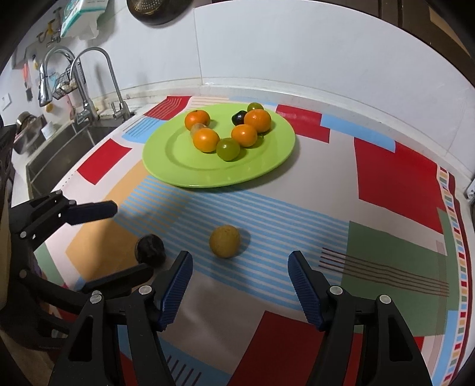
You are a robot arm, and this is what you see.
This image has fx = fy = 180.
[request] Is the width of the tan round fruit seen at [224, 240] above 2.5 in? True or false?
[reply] False.
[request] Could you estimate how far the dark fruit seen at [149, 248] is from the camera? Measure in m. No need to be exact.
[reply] Roughly 0.13 m.
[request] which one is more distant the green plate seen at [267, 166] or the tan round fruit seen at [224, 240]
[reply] The green plate.
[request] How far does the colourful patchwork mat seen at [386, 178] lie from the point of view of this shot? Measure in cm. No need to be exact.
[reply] Roughly 20 cm.
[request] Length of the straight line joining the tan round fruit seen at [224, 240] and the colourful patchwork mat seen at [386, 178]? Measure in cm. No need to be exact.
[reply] Roughly 25 cm.
